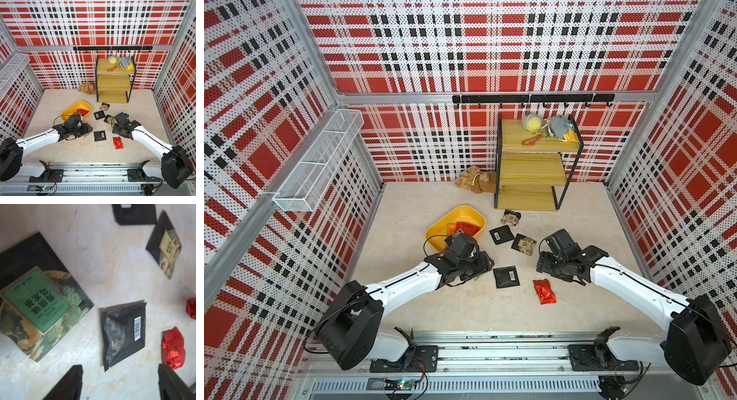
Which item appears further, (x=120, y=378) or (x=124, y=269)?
(x=120, y=378)

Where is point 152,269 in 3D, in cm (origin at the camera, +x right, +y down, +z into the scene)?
(9.7, -5.3, 21.5)

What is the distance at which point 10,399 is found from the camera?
14.4cm

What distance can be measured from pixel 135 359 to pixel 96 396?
79mm

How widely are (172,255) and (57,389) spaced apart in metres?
0.262

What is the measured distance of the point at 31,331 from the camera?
140 mm

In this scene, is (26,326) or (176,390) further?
(26,326)

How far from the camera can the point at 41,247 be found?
0.136m

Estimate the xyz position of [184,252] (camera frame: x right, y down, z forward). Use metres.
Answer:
(0.192, -0.102, 0.258)

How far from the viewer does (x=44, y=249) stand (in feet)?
0.449

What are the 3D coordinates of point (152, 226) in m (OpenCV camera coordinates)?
(0.090, -0.117, 0.201)

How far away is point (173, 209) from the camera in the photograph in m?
0.222

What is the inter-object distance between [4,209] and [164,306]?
257mm

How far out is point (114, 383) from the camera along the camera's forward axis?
8.16 inches

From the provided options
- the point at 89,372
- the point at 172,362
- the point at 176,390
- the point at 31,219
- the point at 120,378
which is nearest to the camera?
the point at 176,390

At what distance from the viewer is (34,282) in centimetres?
13.6

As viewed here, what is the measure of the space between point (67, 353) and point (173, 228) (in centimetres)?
26.5

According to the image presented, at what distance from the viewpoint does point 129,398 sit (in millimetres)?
229

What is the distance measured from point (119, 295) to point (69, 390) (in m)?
0.132

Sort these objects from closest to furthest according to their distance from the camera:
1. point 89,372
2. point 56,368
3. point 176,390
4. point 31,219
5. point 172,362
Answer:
1. point 176,390
2. point 31,219
3. point 56,368
4. point 89,372
5. point 172,362

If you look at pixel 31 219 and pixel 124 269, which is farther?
pixel 124 269

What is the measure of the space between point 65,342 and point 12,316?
0.057m

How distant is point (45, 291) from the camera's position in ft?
0.462
